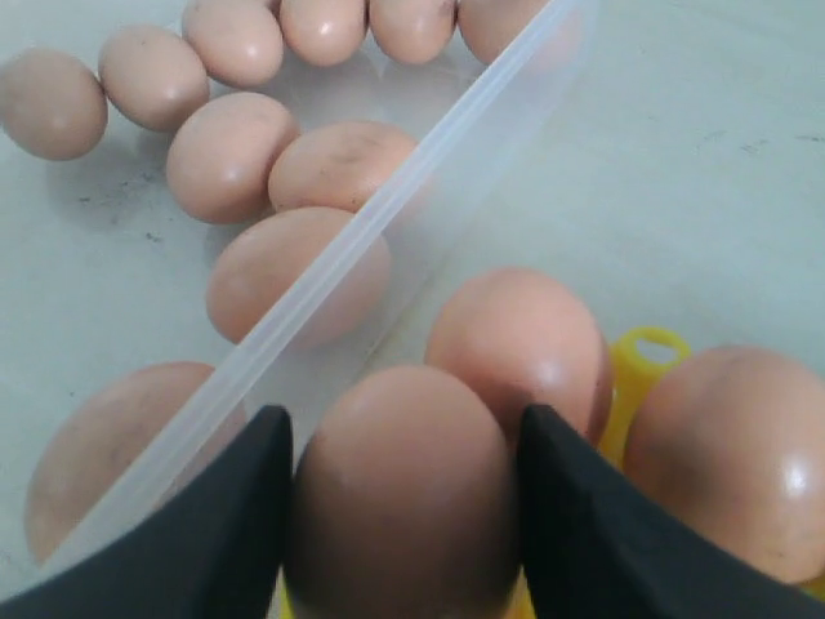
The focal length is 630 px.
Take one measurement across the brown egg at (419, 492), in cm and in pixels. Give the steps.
Actual size ~ 3.6 cm
Edges: (294, 492), (516, 492)
Size in pixels = 516 - 294 = 222 px
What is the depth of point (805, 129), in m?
0.273
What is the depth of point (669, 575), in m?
0.069
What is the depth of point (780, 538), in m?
0.116
